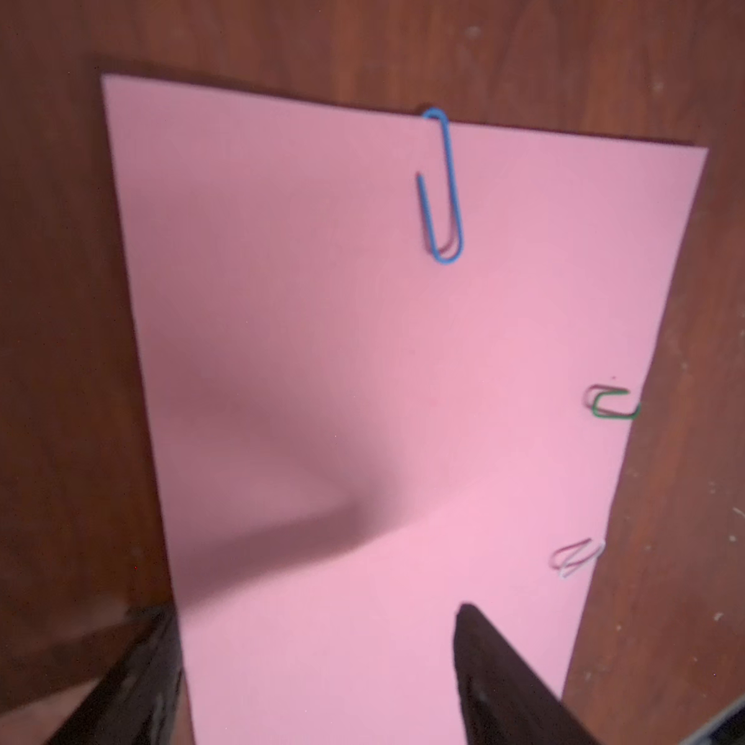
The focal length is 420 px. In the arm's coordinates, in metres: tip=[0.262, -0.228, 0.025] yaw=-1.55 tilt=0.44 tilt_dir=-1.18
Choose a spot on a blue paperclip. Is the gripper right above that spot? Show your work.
Blue paperclip: pixel (435, 112)
Where the gripper would land: (301, 580)
Offset right in the picture ≈ 0.030 m
Offset up in the picture ≈ 0.099 m
Picture right, in the arm's axes = (cos(yaw), sin(yaw)) = (cos(-1.55), sin(-1.55)) = (0.021, -1.000)
Picture up, in the arm's axes = (-sin(yaw), cos(yaw)) = (1.000, 0.021)
Move = offset right × picture right + offset up × picture up = 0.030 × (0.021, -1.000) + 0.099 × (1.000, 0.021) = (0.100, -0.028) m
New position = tip + move = (0.262, -0.228) + (0.100, -0.028) = (0.362, -0.256) m
Length of the move = √(0.100² + (-0.028)²) = 0.104 m
Lined up (within 0.02 m)? 0.104 ≥ 0.02, so no
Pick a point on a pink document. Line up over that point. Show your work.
Pink document: pixel (385, 451)
Where the gripper would land: (301, 580)
Offset right in the picture ≈ 0.023 m
Offset up in the picture ≈ 0.030 m
Picture right, in the arm's axes = (cos(yaw), sin(yaw)) = (cos(-1.55), sin(-1.55)) = (0.021, -1.000)
Picture up, in the arm's axes = (-sin(yaw), cos(yaw)) = (1.000, 0.021)
Move = offset right × picture right + offset up × picture up = 0.023 × (0.021, -1.000) + 0.030 × (1.000, 0.021) = (0.030, -0.022) m
New position = tip + move = (0.262, -0.228) + (0.030, -0.022) = (0.292, -0.250) m
Length of the move = √(0.030² + (-0.022)²) = 0.037 m
Already lined up (within 0.02 m)? 0.037 ≥ 0.02, so no
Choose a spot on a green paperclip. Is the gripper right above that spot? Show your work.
Green paperclip: pixel (613, 392)
Where the gripper would land: (301, 580)
Offset right in the picture ≈ 0.106 m
Offset up in the picture ≈ 0.034 m
Picture right, in the arm's axes = (cos(yaw), sin(yaw)) = (cos(-1.55), sin(-1.55)) = (0.021, -1.000)
Picture up, in the arm's axes = (-sin(yaw), cos(yaw)) = (1.000, 0.021)
Move = offset right × picture right + offset up × picture up = 0.106 × (0.021, -1.000) + 0.034 × (1.000, 0.021) = (0.036, -0.105) m
New position = tip + move = (0.262, -0.228) + (0.036, -0.105) = (0.298, -0.333) m
Length of the move = √(0.036² + (-0.105)²) = 0.111 m
Lined up (within 0.02 m)? 0.111 ≥ 0.02, so no
